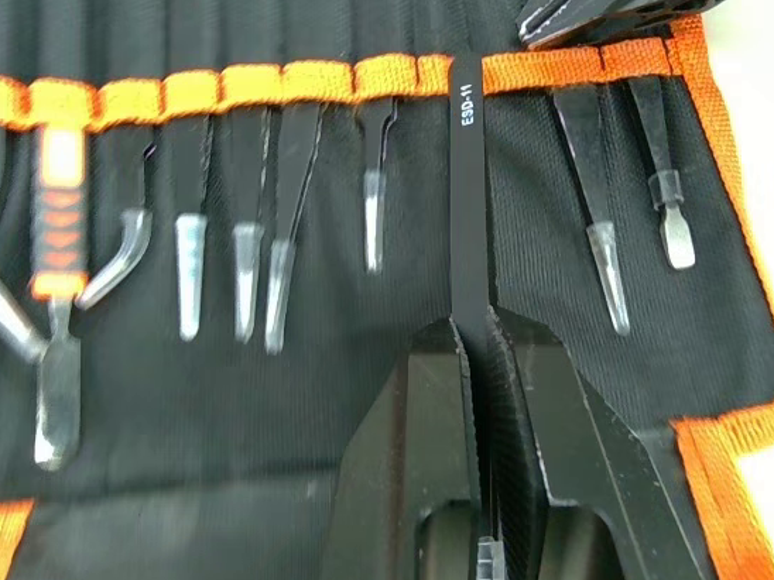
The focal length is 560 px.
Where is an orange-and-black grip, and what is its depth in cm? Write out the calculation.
Location: (60, 213)
Endpoints: (57, 301), (64, 128)
Size in pixels = sqrt((64 - 57)^2 + (301 - 128)^2) = 173 px
Actual size: about 4.1 cm
Depth = focal length * actual size / size in pixels = 560 * 4.1 / 173 = 13.3 cm
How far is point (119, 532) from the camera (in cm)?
11.2
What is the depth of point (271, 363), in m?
0.120
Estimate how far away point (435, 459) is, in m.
0.061
